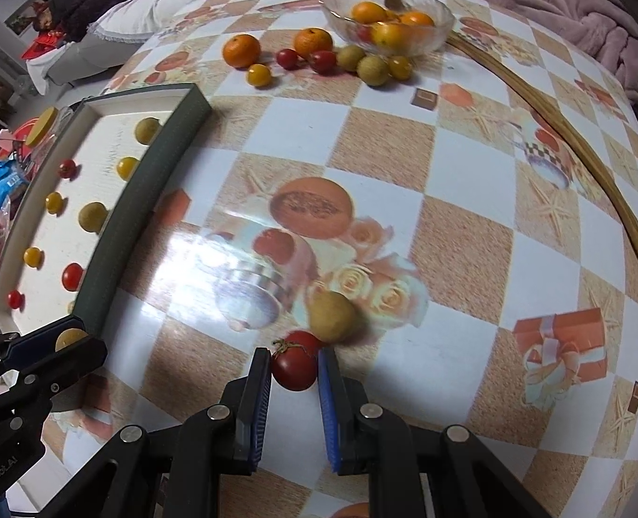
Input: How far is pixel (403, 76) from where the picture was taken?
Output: 0.196 meters, roughly.
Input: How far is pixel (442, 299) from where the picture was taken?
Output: 0.151 meters, roughly.
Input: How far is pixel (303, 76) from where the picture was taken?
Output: 0.219 meters, roughly.
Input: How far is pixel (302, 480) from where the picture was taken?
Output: 0.128 meters, roughly.
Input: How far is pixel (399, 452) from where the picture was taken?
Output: 0.058 meters, roughly.
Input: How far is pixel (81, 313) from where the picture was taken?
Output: 0.148 meters, roughly.
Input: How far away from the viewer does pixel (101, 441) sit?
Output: Roughly 0.142 meters from the viewpoint.
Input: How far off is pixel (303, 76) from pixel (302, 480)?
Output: Straight line: 0.300 meters.
